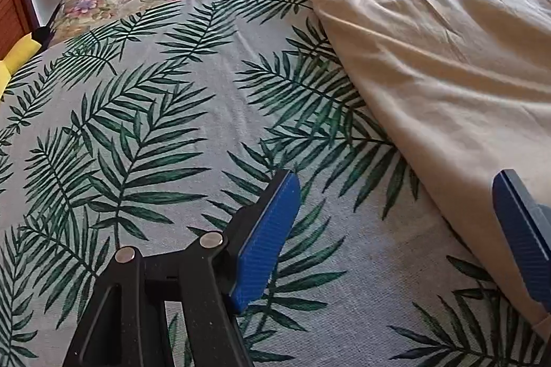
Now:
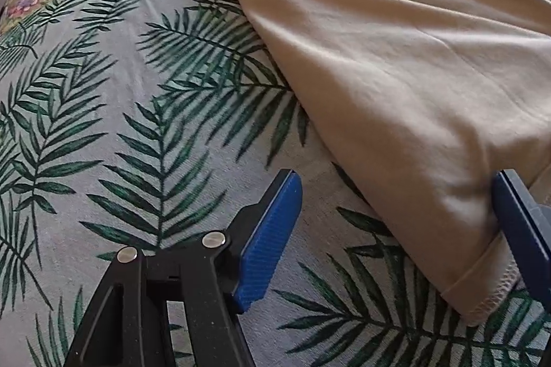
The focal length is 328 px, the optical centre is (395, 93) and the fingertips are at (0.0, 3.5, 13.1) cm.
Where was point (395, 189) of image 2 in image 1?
[485, 236]
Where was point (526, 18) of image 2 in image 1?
out of view
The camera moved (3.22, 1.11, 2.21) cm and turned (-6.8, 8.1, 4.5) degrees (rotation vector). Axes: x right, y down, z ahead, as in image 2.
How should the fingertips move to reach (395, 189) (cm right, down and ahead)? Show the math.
In image 1: (485, 236)
Lens distortion: too large to triangulate
Depth ≈ 11.7 cm
Right of the camera = (x - centre x) × depth / focal length = (395 - 395) × 11.7 / 328 = 0.0 cm
Down from the camera = (y - centre y) × depth / focal length = (189 - 93) × 11.7 / 328 = 3.4 cm
From the fingertips = (right, down, depth) - fingertips = (0.0, 3.4, 11.7) - (0.0, 3.5, 13.1) = (0.0, -0.1, -1.4) cm
Between the fingers? yes
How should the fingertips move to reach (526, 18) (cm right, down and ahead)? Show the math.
In image 1: out of view, so can't triangulate
Depth ≈ 22.2 cm
Right of the camera ≈ 9.6 cm
Down from the camera ≈ -5.5 cm
From the fingertips = (right, down, depth) - fingertips = (9.6, -5.5, 22.2) - (0.0, 3.5, 13.1) = (9.6, -9.0, 9.1) cm
Between the fingers? no
